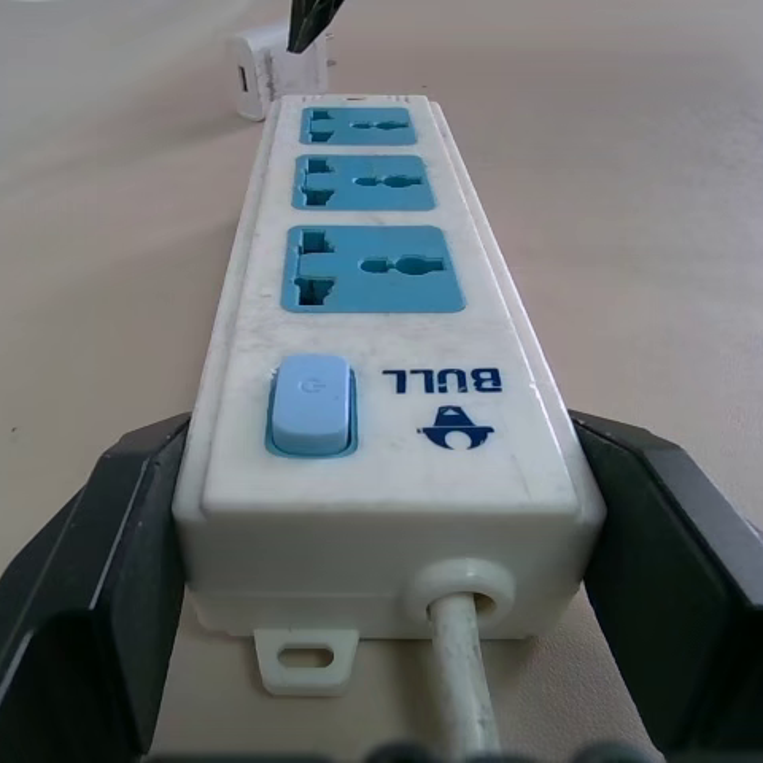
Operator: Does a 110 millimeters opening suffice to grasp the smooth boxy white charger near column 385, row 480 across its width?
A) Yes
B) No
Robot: A
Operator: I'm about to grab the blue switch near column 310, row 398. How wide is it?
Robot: 11 millimeters
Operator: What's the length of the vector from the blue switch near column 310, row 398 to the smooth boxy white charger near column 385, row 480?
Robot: 15 millimeters
